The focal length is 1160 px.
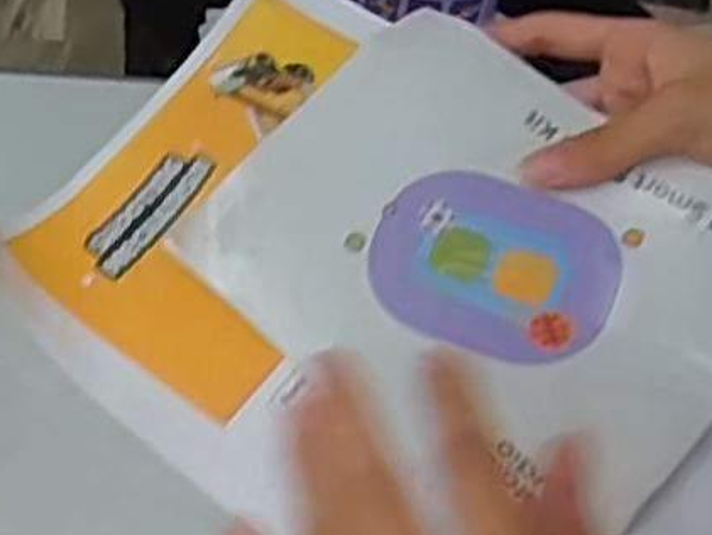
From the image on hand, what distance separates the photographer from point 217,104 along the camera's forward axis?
0.51 m

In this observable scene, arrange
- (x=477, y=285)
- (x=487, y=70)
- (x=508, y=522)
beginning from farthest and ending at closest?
1. (x=487, y=70)
2. (x=477, y=285)
3. (x=508, y=522)

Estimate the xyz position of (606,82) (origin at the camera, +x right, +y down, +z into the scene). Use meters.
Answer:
(0.101, -0.076, 0.481)

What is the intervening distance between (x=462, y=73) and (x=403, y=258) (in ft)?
0.30

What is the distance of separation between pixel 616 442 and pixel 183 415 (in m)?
0.15

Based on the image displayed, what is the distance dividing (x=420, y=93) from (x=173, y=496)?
19.3cm

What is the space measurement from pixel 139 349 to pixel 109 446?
1.80 inches

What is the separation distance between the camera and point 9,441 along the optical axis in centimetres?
42.1

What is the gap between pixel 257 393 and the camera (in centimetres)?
42.7

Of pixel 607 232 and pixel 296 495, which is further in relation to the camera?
pixel 607 232

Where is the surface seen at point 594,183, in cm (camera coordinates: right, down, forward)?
(9.1, -3.3, 45.8)

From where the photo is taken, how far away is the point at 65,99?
51.8cm

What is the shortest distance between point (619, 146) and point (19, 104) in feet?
0.86

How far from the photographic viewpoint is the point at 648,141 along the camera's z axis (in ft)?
1.47

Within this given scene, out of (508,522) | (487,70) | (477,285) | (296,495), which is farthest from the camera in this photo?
(487,70)

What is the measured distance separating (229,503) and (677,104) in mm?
218

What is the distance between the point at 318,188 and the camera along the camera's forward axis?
18.40 inches

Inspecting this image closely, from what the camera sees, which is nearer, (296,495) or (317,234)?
(296,495)

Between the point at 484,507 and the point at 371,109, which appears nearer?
the point at 484,507

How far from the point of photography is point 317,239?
1.495 ft

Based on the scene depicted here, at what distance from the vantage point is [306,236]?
17.96 inches

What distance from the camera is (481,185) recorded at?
1.522 feet

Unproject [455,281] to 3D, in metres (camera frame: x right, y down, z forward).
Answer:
(0.037, 0.005, 0.447)
